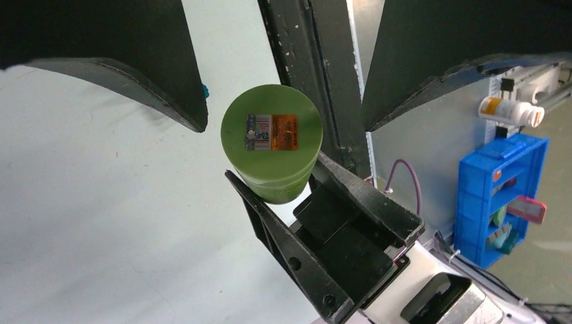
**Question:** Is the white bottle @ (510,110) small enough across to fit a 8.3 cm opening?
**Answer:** yes

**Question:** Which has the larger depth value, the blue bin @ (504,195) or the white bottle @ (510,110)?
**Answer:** It would be the blue bin.

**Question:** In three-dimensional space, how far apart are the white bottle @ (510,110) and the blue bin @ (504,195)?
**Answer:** Roughly 28.4 cm in a straight line.

